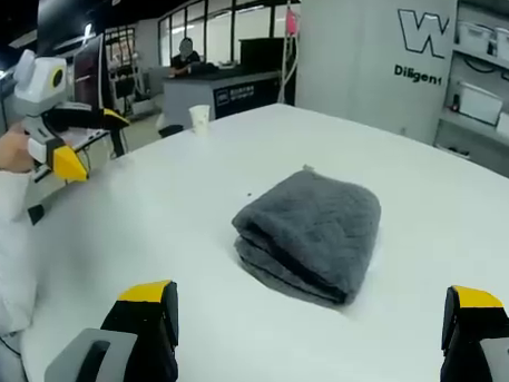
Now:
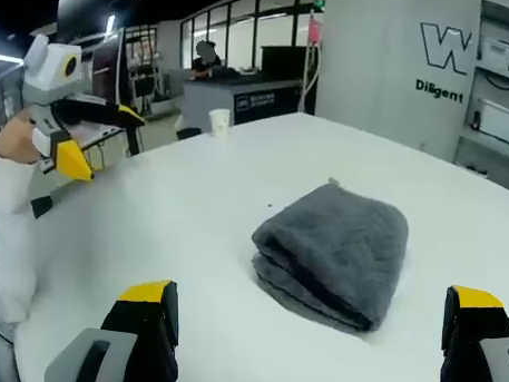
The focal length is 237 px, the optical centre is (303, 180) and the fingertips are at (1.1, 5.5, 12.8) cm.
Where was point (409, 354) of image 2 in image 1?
[386, 326]
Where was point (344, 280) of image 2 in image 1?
[318, 256]
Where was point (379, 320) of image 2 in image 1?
[353, 292]
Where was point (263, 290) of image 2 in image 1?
[246, 271]
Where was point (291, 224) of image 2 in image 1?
[268, 209]
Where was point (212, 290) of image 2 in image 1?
[199, 276]
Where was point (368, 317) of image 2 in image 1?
[342, 290]
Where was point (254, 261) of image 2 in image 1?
[236, 244]
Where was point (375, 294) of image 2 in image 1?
[348, 269]
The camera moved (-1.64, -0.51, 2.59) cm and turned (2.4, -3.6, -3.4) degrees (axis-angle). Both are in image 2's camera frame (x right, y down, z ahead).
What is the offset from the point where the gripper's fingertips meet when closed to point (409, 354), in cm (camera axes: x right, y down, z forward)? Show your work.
Same point in image 1: (386, 326)
Lens distortion: too large to triangulate
Depth by eye ≈ 19.9 cm
Right of the camera ≈ 12.3 cm
Down from the camera ≈ 20.3 cm
Offset = (right, down, depth) - fingertips = (12.3, 20.3, 19.9) - (1.1, 5.5, 12.8) = (11.2, 14.8, 7.1) cm
Between the fingers? no
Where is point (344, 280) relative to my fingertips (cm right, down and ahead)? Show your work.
Same point in image 1: (318, 256)
Lens distortion: too large to triangulate
Depth by eye ≈ 23.9 cm
Right of the camera ≈ 4.5 cm
Down from the camera ≈ 10.9 cm
Offset = (right, down, depth) - fingertips = (4.5, 10.9, 23.9) - (1.1, 5.5, 12.8) = (3.4, 5.4, 11.1) cm
Between the fingers? no
